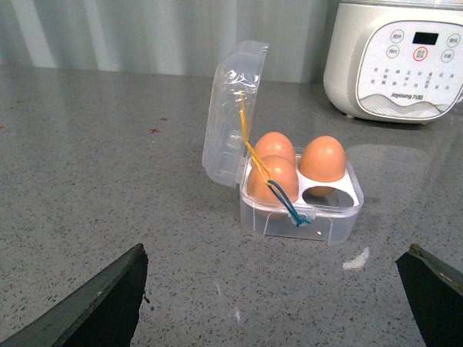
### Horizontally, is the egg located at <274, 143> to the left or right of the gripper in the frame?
Right.

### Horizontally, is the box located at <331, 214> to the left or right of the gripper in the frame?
Right.

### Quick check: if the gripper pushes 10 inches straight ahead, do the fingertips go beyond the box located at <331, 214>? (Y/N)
Y.

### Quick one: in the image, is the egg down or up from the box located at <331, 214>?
Up.

